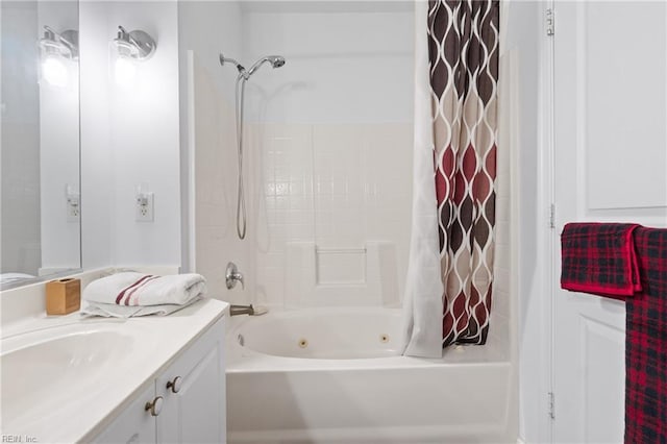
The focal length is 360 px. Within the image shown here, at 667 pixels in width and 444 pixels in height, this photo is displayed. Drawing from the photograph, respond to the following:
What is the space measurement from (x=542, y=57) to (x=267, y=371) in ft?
5.20

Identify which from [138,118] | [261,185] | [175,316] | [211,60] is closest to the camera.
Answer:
[175,316]

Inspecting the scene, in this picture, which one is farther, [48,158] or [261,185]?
[261,185]

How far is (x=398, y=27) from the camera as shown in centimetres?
245

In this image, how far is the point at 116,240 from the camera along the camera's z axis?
1369mm

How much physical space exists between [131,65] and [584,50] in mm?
1580

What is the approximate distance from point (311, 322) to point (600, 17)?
198 cm

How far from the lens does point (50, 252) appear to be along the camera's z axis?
107 cm

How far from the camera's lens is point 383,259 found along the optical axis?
7.85 feet

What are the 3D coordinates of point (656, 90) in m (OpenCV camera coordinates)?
(0.82, -0.34, 0.91)

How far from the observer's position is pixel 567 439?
1.25 meters

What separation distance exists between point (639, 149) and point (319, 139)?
69.2 inches

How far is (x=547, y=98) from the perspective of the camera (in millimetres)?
1311

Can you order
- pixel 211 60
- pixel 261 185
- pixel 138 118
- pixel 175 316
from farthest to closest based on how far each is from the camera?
pixel 261 185
pixel 211 60
pixel 138 118
pixel 175 316

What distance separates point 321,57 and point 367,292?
1621 millimetres

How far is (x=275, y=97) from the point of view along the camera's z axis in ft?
7.91

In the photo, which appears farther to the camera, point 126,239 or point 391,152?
point 391,152

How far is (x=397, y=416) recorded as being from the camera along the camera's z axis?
55.7 inches

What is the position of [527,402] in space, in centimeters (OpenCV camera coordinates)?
(78, 72, 142)

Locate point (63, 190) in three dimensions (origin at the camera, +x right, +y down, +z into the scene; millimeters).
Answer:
(-870, -102, 1144)

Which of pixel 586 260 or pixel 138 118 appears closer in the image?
pixel 586 260

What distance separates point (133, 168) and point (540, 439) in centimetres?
187

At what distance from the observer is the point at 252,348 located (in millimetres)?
2002
